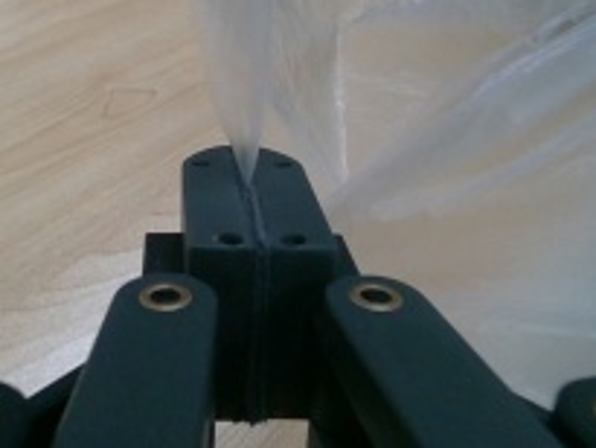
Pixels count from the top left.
Depth to the spot at (x=327, y=405), please. Answer in cm.
8.5
Looking at this photo, what's the depth of the spot at (x=149, y=4), in cm?
32.7
Judging from the image, how far is the spot at (x=132, y=359) from the spot at (x=443, y=382), in cm?
3.2
Is it the spot at (x=298, y=402) or the spot at (x=132, y=359) that's farther from the camera?
spot at (x=298, y=402)
